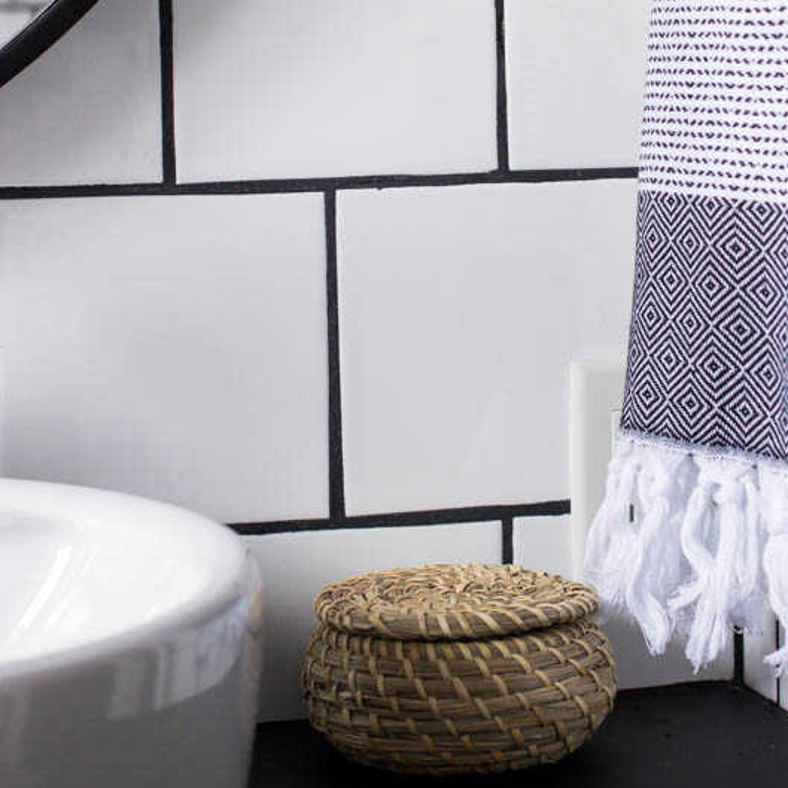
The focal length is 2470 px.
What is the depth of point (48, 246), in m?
1.14
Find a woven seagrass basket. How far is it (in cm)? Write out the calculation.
Location: (456, 669)
Edges: (304, 669), (612, 666)
Span in pixels = sqrt((612 - 304)^2 + (669 - 666)^2) = 308 px
Real span: about 13.3 cm
Depth = focal length * real span / span in pixels = 2470 * 13.3 / 308 = 106.7 cm
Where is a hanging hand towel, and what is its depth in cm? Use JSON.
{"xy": [755, 225], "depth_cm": 105.2}
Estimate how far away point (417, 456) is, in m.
1.18
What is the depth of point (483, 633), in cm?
105.2
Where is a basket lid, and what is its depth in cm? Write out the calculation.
Location: (452, 601)
Edges: (315, 604), (596, 598)
Span in pixels = sqrt((596 - 315)^2 + (604 - 598)^2) = 281 px
Real span: about 12.4 cm
Depth = focal length * real span / span in pixels = 2470 * 12.4 / 281 = 109.0 cm
